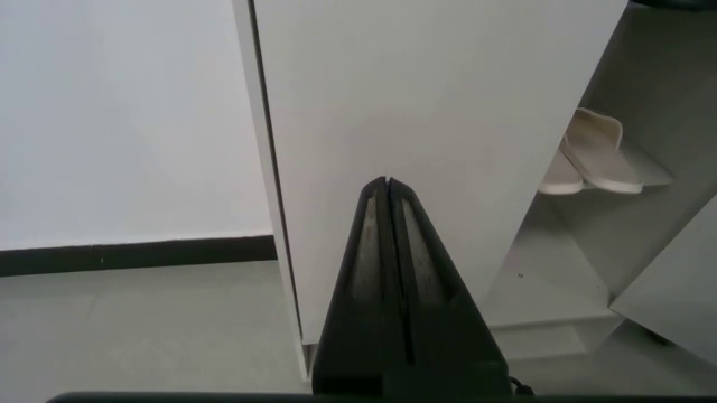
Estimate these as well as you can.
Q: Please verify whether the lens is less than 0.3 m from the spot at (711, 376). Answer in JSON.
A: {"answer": false}
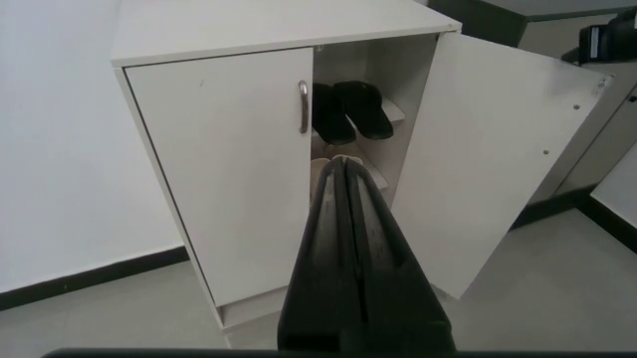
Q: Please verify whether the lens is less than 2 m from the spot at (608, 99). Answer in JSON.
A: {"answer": true}
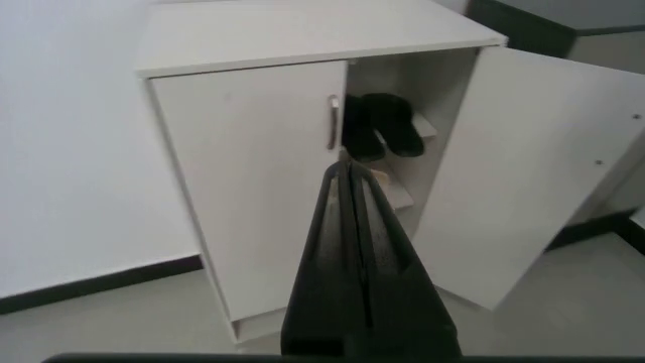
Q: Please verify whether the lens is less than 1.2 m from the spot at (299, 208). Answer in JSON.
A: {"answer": true}
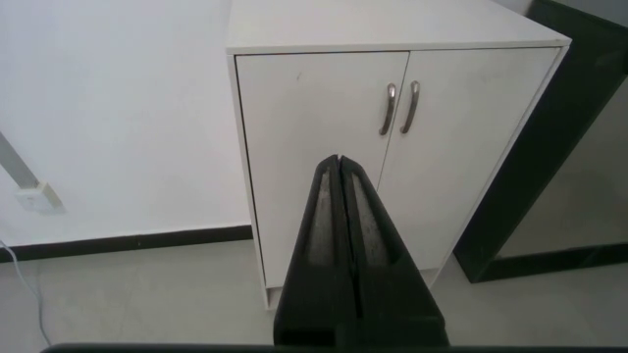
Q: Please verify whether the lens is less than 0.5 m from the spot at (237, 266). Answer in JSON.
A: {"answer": false}
